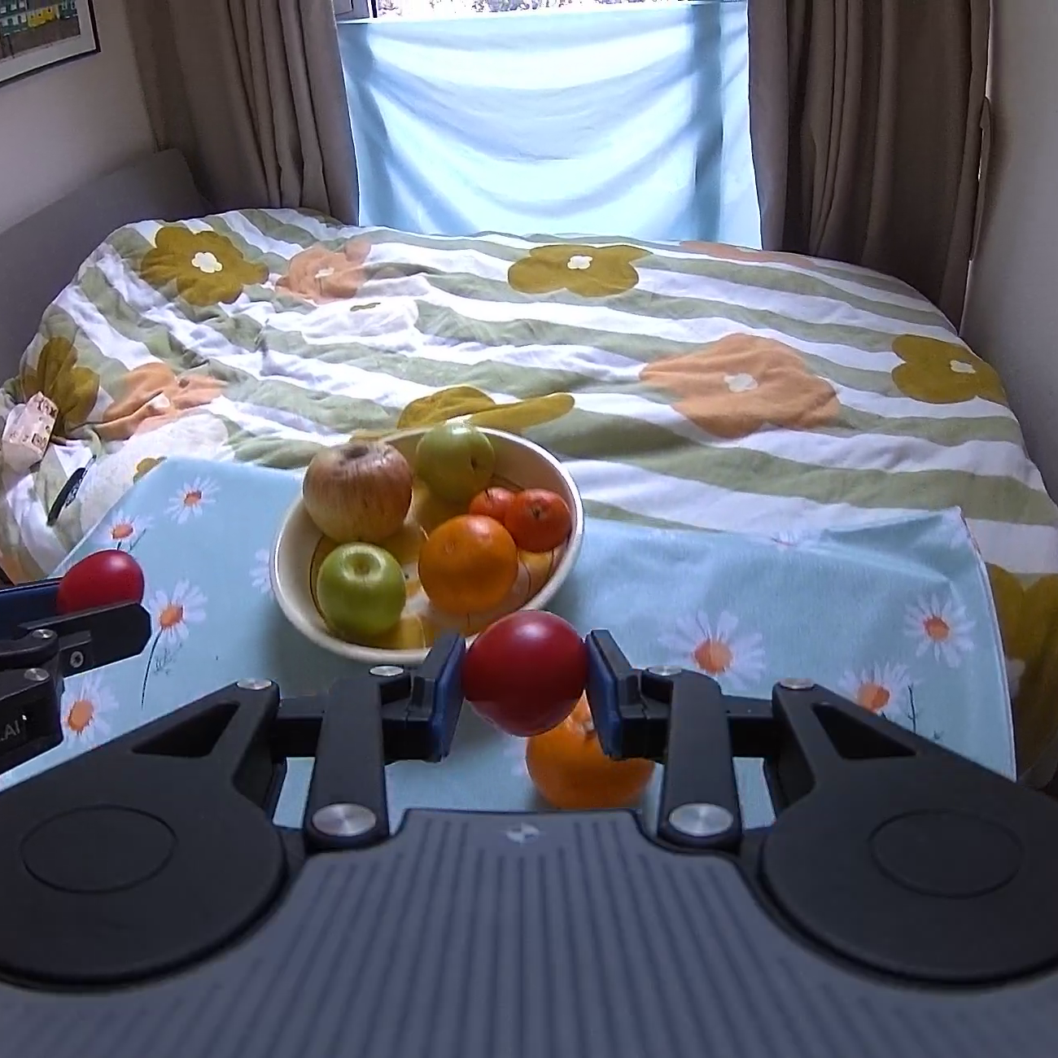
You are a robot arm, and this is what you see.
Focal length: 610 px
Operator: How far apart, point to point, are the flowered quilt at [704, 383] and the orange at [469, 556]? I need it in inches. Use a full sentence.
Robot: The estimated distance from the orange at [469, 556] to the flowered quilt at [704, 383] is 24.1 in.
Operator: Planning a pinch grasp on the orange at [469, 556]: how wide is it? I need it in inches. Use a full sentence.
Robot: The width of the orange at [469, 556] is 2.3 in.
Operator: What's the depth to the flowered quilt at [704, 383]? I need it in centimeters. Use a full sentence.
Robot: The estimated depth of the flowered quilt at [704, 383] from the camera is 83.5 cm.
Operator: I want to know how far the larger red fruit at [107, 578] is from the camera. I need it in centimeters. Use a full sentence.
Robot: The camera sees the larger red fruit at [107, 578] at a depth of 17.1 cm.
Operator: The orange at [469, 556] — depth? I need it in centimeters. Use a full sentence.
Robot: From the viewpoint of this photo, the orange at [469, 556] is 33.7 cm away.
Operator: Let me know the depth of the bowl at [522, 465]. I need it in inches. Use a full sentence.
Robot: The depth of the bowl at [522, 465] is 16.8 in.
